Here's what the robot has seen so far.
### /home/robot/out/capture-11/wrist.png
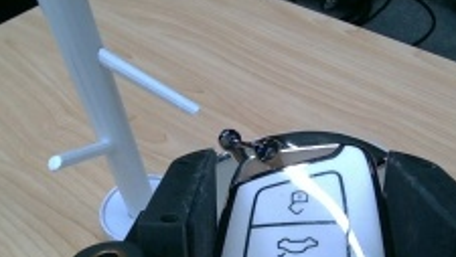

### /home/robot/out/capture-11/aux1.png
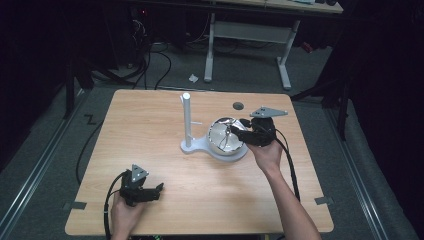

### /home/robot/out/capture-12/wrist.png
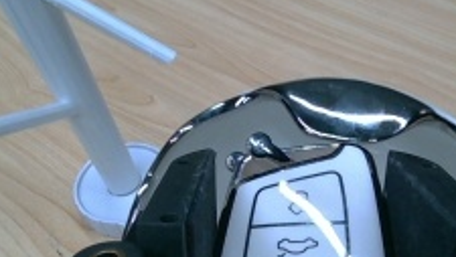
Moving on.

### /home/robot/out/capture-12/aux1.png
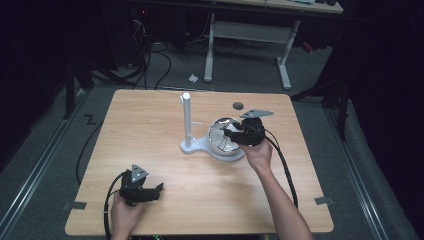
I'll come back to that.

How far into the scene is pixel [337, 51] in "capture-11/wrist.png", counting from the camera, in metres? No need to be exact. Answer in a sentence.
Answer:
The distance between the lens and pixel [337, 51] in "capture-11/wrist.png" is 0.44 m.
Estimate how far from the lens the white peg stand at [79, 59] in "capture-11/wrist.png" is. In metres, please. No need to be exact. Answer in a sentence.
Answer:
The distance from the camera to the white peg stand at [79, 59] in "capture-11/wrist.png" comes out to 0.21 m.
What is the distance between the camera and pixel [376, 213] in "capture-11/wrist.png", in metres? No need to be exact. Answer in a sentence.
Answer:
The range from the camera to pixel [376, 213] in "capture-11/wrist.png" is 0.09 m.
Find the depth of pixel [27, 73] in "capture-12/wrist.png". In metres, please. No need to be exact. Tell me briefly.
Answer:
Pixel [27, 73] in "capture-12/wrist.png" appears at a camera distance of 0.37 m.
